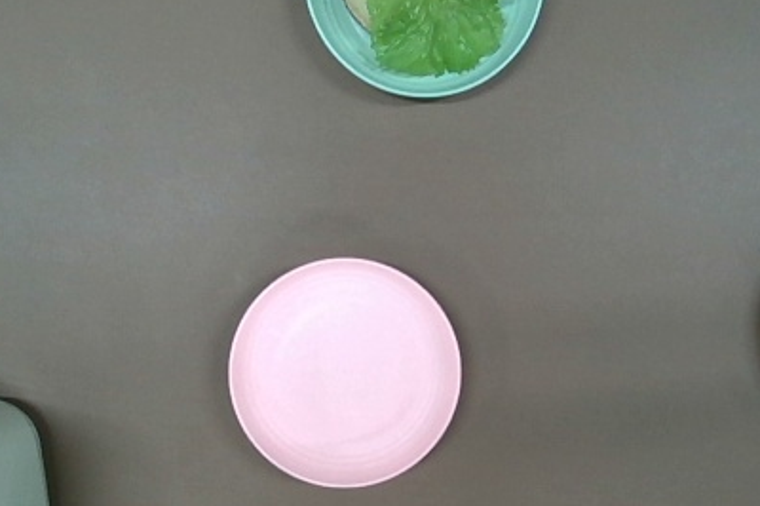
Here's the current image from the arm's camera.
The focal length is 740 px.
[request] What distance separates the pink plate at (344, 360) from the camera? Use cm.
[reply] 65 centimeters
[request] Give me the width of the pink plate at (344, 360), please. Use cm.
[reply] 20 centimeters
